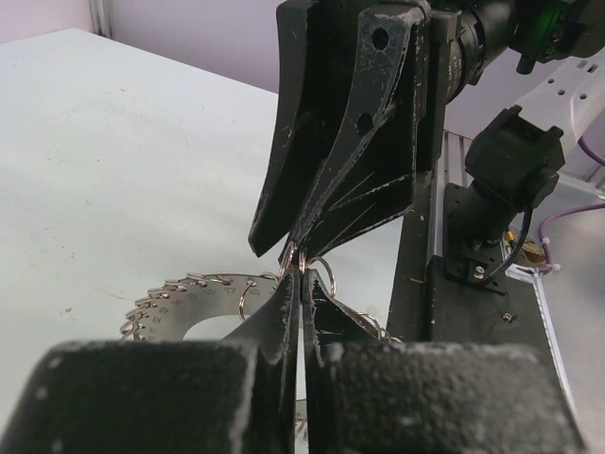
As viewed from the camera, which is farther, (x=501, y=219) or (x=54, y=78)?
(x=54, y=78)

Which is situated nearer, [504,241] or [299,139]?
[299,139]

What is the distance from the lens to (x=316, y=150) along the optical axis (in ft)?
0.656

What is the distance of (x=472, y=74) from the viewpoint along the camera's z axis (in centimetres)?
20.3

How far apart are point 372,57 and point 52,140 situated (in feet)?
1.472

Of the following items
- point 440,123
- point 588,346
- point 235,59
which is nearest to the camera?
point 440,123

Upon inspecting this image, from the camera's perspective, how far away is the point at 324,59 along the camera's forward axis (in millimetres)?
180

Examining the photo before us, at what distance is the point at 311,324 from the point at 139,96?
1.946ft

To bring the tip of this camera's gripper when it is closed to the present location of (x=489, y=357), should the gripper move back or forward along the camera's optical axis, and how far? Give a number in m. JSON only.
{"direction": "back", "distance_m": 0.116}

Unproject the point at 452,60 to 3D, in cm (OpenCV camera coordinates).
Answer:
(7.3, -8.5, 18.3)

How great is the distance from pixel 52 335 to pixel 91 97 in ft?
1.311

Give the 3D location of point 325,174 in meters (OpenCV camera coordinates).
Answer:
(0.009, -0.025, 0.170)

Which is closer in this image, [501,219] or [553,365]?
[553,365]

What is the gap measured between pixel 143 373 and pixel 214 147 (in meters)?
0.505

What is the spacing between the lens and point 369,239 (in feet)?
1.428

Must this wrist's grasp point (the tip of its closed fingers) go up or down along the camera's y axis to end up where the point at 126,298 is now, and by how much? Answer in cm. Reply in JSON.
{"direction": "down", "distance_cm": 4.0}

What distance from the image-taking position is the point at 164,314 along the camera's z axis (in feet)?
0.662

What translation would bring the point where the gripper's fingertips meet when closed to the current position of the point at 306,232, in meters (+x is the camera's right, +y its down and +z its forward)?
(0.002, -0.017, 0.026)

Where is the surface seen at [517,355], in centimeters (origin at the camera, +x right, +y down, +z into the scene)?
(2.0, 1.2, 3.4)

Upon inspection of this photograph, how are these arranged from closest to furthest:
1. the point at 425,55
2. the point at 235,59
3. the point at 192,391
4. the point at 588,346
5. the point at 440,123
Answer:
1. the point at 192,391
2. the point at 425,55
3. the point at 440,123
4. the point at 588,346
5. the point at 235,59

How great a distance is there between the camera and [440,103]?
0.173 m

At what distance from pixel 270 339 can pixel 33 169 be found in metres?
0.442

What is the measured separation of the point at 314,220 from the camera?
17.4cm

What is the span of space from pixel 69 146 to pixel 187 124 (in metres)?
0.157

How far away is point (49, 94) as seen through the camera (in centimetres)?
51.9

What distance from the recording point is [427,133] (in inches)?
7.24

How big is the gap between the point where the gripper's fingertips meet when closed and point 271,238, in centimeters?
5.9
